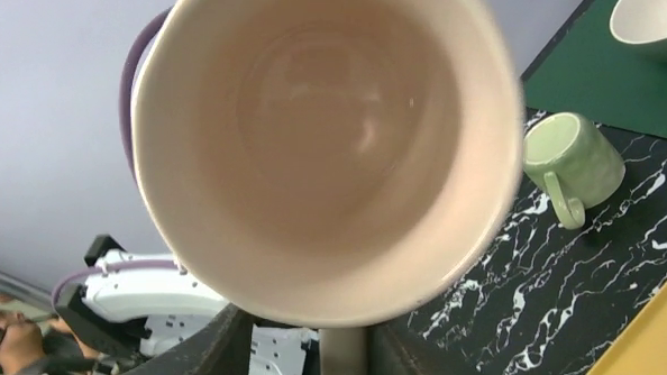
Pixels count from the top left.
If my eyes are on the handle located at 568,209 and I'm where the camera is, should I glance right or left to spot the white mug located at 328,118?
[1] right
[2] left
[2] left

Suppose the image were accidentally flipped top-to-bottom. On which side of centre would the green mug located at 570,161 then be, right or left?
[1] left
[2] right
[2] right

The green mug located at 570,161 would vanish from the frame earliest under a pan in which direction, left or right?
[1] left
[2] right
[1] left

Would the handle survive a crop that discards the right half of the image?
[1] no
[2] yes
[1] no

